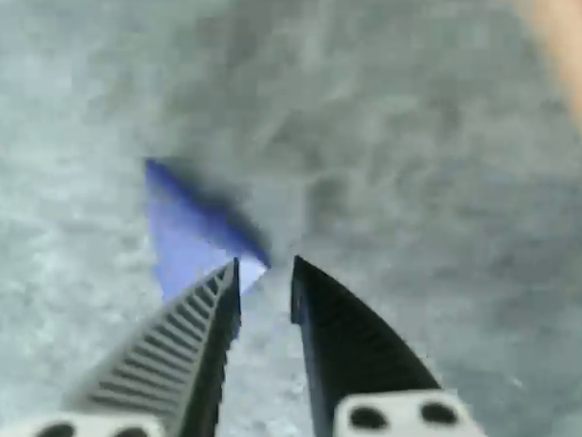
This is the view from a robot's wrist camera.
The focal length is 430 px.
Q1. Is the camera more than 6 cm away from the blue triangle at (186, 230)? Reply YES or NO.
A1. YES.

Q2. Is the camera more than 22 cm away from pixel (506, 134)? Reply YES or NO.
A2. NO.

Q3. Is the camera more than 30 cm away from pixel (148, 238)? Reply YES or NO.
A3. NO.

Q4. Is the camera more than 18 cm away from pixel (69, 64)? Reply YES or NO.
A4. NO.

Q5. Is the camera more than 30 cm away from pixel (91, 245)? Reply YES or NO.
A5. NO.

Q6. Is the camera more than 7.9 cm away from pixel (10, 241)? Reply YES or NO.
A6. YES.

